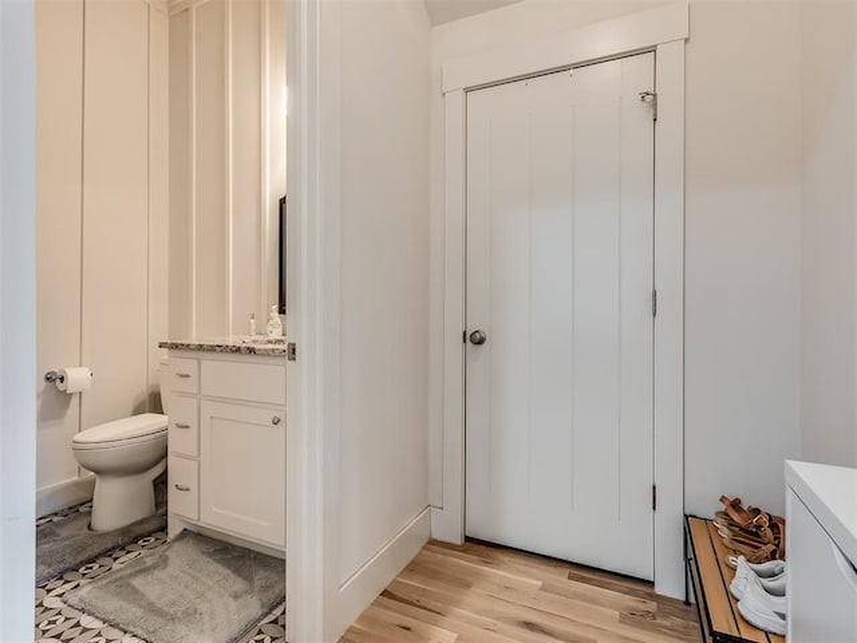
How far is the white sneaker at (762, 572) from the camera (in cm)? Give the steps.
Opposite edges: (728, 564), (785, 564)
Physical span across the line of sight ≈ 15.1 cm
Span in pixels = 785 - 728 = 57 px
Focal length ≈ 430 px
Depth = focal length * physical span / span in pixels = 430 * 15.1 / 57 = 113.9 cm
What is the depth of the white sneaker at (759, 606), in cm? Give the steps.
Opposite edges: (737, 603), (787, 624)
Physical span across the line of sight ≈ 13.2 cm
Span in pixels = sqrt((787 - 737)^2 + (624 - 603)^2) = 54 px
Depth = focal length * physical span / span in pixels = 430 * 13.2 / 54 = 105.1 cm
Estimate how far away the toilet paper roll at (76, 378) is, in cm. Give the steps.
Opposite edges: (55, 382), (92, 382)
Physical span across the line of sight ≈ 18.6 cm
Span in pixels = 92 - 55 = 37 px
Depth = focal length * physical span / span in pixels = 430 * 18.6 / 37 = 216.2 cm
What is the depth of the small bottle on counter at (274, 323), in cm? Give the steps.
Opposite edges: (274, 305), (274, 338)
Physical span across the line of sight ≈ 17.8 cm
Span in pixels = 338 - 305 = 33 px
Depth = focal length * physical span / span in pixels = 430 * 17.8 / 33 = 231.9 cm
